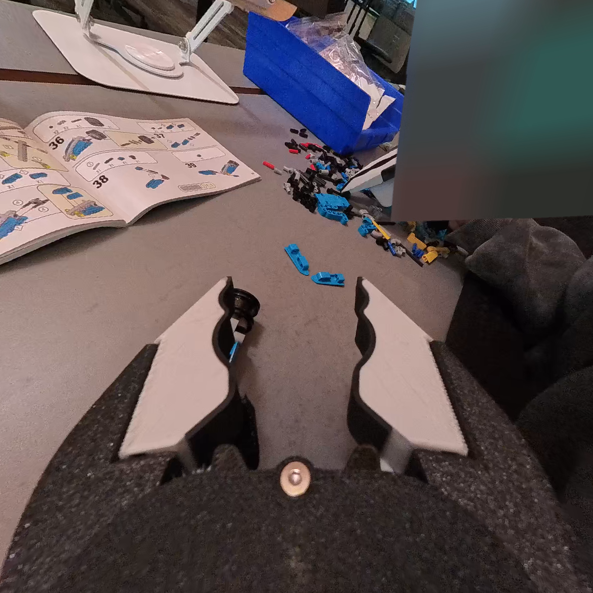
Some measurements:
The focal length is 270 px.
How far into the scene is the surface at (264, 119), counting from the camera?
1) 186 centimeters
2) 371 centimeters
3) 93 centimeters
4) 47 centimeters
4)
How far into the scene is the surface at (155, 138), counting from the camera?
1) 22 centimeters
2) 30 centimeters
2)
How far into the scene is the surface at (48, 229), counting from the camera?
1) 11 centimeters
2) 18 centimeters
2)
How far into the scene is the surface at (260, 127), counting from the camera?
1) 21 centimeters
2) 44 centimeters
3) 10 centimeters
2)
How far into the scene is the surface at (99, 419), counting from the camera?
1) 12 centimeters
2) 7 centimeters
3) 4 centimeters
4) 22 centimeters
2)
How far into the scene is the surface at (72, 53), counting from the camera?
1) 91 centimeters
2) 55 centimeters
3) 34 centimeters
3)
